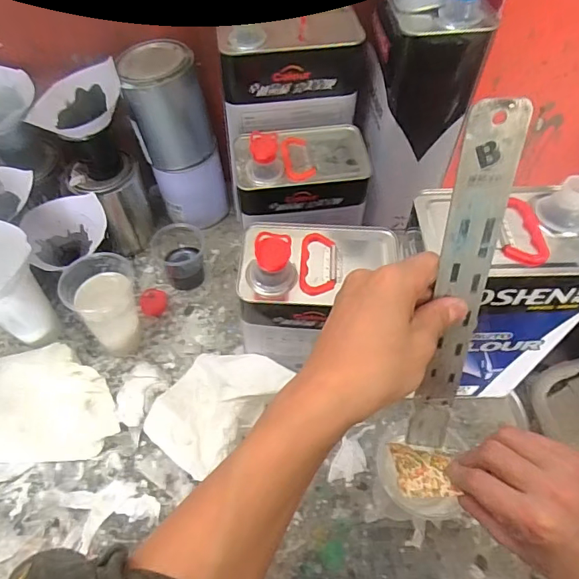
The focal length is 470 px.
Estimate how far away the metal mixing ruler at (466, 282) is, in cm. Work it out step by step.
Edges: (504, 98), (415, 446)
Physical span ≈ 24.6 cm
Apparent span = √((504 - 415)² + (446 - 98)²) = 359 px
Distance = focal length × physical span / apparent span = 470 × 24.6 / 359 = 32.2 cm
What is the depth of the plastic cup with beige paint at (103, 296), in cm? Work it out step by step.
Edges: (107, 252), (108, 351)
Physical span ≈ 12.8 cm
Apparent span = √((108 - 107)² + (351 - 252)²) = 99 px
Distance = focal length × physical span / apparent span = 470 × 12.8 / 99 = 60.8 cm
